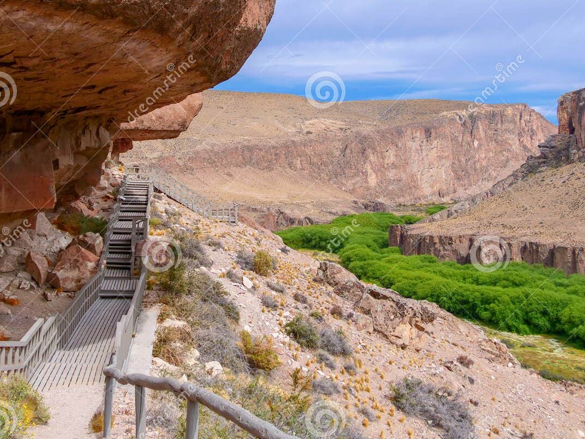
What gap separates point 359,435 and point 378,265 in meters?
36.4

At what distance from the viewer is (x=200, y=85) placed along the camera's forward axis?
32.3 ft

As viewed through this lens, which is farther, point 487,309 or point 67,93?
point 487,309

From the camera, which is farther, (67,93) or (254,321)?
(254,321)

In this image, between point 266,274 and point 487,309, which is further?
point 487,309

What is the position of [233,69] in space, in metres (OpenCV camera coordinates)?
(-1.02, -2.57, 9.59)

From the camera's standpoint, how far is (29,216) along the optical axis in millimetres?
12874

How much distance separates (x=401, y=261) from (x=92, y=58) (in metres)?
43.4

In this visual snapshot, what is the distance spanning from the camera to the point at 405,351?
17.1 meters

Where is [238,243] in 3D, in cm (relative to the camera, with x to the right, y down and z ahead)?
(-205, 90, 2145)

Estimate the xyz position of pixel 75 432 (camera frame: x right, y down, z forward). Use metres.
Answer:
(-2.55, 2.49, 6.66)

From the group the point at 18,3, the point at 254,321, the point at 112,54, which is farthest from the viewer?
the point at 254,321

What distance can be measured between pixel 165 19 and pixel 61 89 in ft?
9.86

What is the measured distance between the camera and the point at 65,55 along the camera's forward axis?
23.5 ft

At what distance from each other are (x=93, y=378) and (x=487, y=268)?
4135 cm

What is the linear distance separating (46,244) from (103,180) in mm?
10587

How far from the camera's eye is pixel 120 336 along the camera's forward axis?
352 inches

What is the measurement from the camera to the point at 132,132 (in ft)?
64.9

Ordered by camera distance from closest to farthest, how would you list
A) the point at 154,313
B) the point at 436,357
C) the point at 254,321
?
1. the point at 154,313
2. the point at 254,321
3. the point at 436,357

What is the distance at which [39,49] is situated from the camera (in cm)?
680

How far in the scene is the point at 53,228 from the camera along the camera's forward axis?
1593cm

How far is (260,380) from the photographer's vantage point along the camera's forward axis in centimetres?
1141

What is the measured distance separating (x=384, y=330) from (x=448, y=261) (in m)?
35.3
